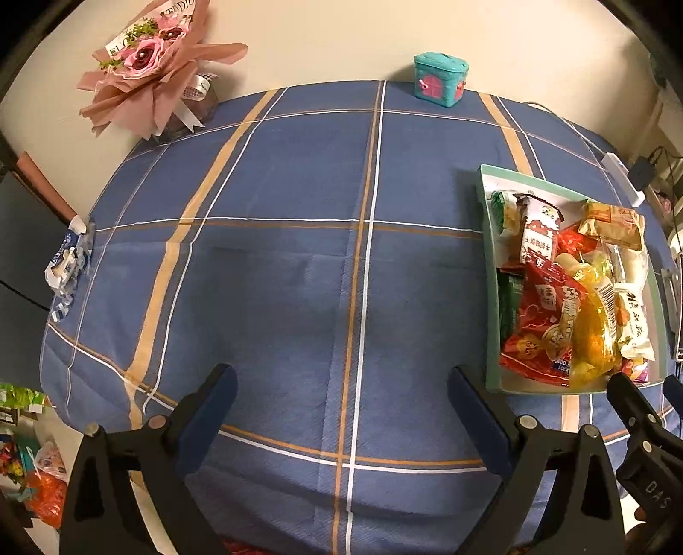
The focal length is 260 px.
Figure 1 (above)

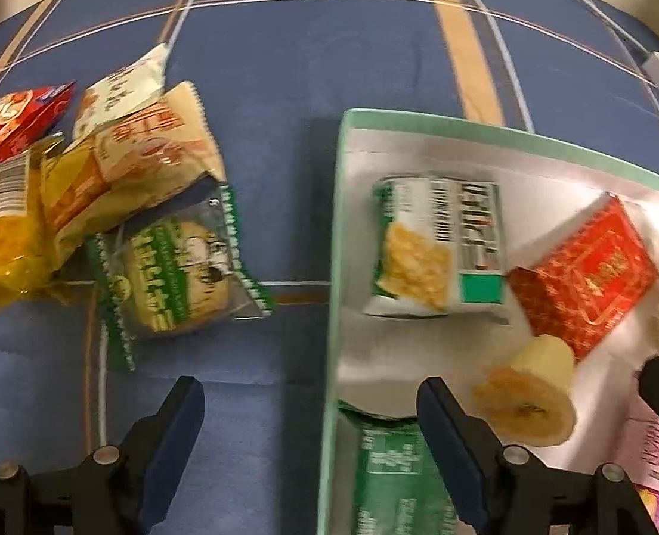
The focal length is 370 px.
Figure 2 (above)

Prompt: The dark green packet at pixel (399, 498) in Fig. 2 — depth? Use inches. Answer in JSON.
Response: {"estimate_in": 4.4}

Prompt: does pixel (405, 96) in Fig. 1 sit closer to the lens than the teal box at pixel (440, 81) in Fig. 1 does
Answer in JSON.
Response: {"estimate": false}

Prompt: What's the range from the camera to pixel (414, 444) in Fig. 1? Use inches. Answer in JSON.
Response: {"estimate_in": 6.7}

